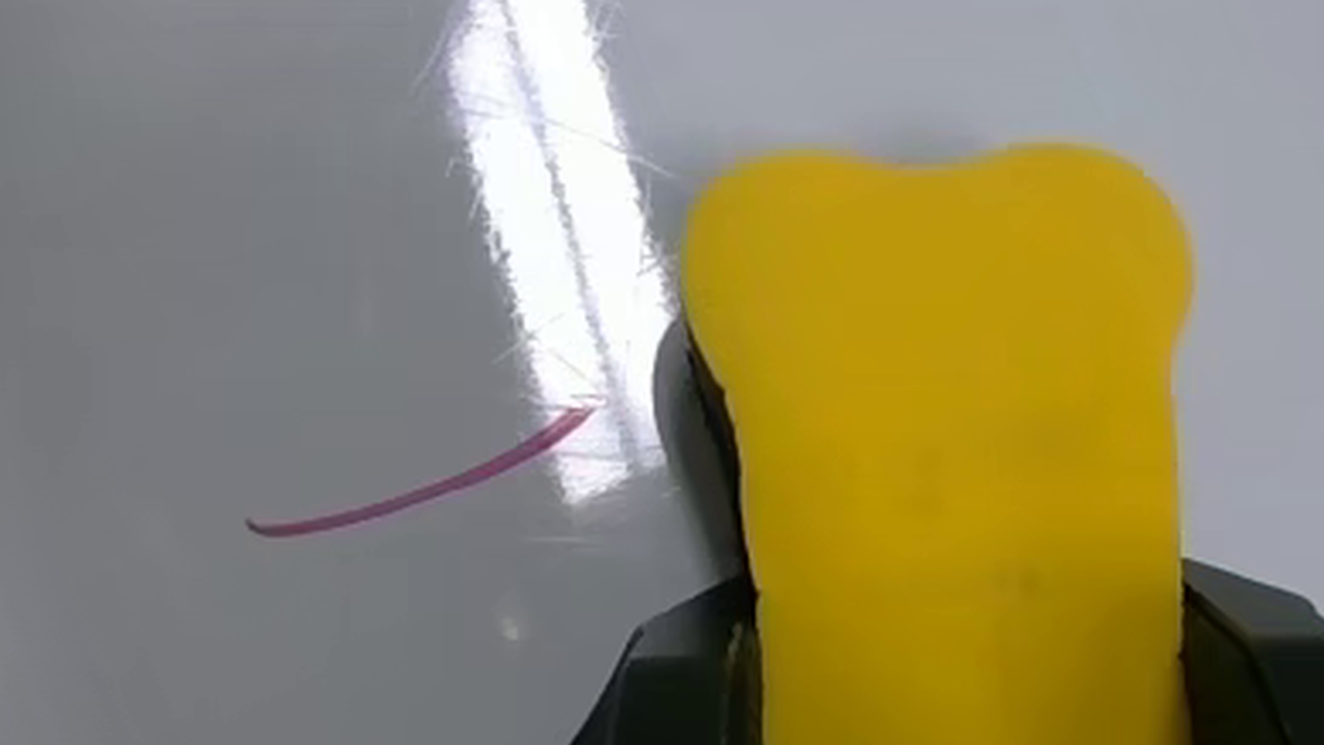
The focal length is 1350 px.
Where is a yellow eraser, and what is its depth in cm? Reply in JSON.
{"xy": [937, 348], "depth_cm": 9.2}
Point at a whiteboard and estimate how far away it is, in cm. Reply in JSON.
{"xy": [256, 62], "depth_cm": 10.8}
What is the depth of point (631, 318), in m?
0.111
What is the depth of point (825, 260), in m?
0.094
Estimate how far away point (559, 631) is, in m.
0.106
